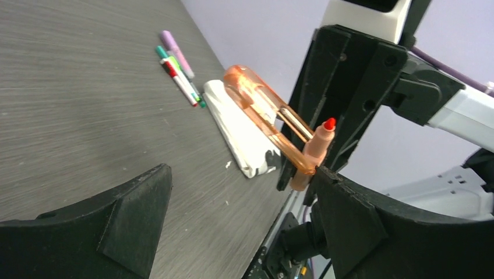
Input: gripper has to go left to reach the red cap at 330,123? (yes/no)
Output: No
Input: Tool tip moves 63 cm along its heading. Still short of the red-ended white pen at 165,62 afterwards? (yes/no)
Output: No
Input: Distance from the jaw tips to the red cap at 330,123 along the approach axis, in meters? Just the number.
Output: 0.015
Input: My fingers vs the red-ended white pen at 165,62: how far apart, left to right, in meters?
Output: 0.156 left
